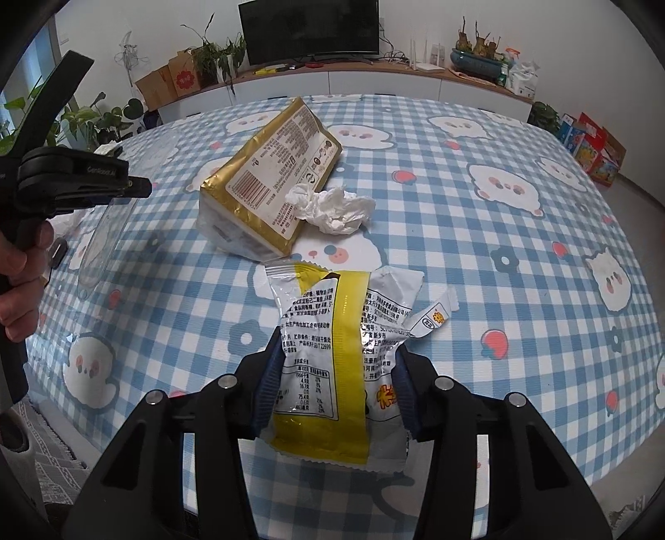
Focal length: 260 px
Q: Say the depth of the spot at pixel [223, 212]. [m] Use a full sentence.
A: Measured from the camera, the spot at pixel [223, 212] is 0.166 metres away.
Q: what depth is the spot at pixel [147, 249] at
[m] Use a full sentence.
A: The spot at pixel [147, 249] lies at roughly 0.218 metres from the camera.
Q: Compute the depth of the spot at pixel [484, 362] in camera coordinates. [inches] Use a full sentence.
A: The distance between the lens and the spot at pixel [484, 362] is 5.8 inches.
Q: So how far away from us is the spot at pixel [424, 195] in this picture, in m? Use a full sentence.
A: From where the picture was taken, the spot at pixel [424, 195] is about 0.235 metres away.
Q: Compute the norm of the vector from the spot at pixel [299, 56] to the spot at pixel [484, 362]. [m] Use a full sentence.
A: The straight-line distance between the spot at pixel [299, 56] and the spot at pixel [484, 362] is 1.549 metres.
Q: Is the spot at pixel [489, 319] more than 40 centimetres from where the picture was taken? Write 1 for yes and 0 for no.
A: 0
